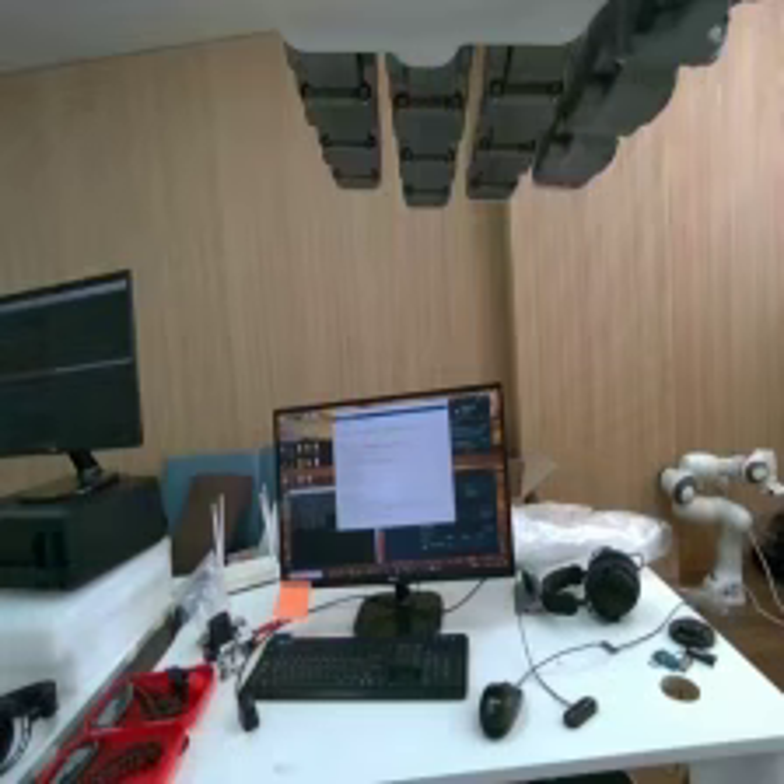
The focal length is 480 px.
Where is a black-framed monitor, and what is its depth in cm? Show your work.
Location: (400, 491)
Endpoints: (281, 519), (509, 505)
Size in the image = √((509 − 281)² + (519 − 505)²) = 228 px
True size ≈ 52.6 cm
Depth = focal length × true size ÷ size in the image = 480 × 52.6 ÷ 228 = 110.7 cm
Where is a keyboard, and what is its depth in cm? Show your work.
Location: (288, 666)
Endpoints: (257, 666), (467, 666)
Size in the image = 467 − 257 = 210 px
True size ≈ 42.9 cm
Depth = focal length × true size ÷ size in the image = 480 × 42.9 ÷ 210 = 98.1 cm
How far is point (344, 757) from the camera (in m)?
0.77
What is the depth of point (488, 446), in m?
1.06
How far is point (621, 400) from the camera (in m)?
2.62
